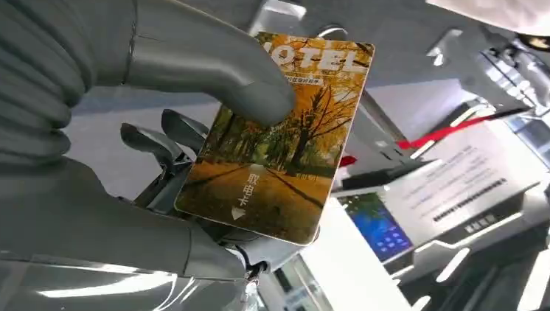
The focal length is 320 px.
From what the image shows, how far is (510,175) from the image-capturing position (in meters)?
6.46

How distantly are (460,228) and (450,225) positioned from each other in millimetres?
207

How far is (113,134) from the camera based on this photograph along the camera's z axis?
5.611ft

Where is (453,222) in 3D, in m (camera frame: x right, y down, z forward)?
(4.227, 1.604, 7.322)

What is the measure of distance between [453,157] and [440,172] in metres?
0.47

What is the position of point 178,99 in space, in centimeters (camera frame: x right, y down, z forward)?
(-52.6, -30.3, 176.8)

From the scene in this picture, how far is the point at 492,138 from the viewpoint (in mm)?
6544

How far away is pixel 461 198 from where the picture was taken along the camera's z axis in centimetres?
711.4

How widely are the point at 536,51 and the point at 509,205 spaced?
6380mm

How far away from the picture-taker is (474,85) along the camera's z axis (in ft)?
9.67

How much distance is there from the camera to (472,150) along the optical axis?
6.77m

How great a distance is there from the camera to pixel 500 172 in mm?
6548

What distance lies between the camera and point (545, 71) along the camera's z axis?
1.50m

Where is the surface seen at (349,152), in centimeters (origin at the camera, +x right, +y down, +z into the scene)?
(31.9, -1.4, 134.6)

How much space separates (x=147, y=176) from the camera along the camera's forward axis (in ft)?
7.38
